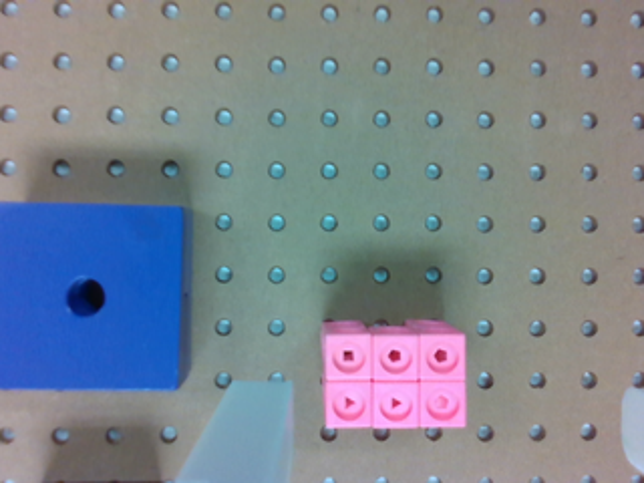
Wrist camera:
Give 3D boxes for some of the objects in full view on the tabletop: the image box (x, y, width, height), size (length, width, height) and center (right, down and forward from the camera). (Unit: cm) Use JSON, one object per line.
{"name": "pink cube block", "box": [320, 320, 52, 60], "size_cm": [2.1, 2.1, 4.1], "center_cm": [1.0, 4.7, 28.0]}
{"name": "pink cube block", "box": [405, 320, 62, 60], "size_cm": [2.1, 2.1, 4.1], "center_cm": [5.0, 4.7, 28.2]}

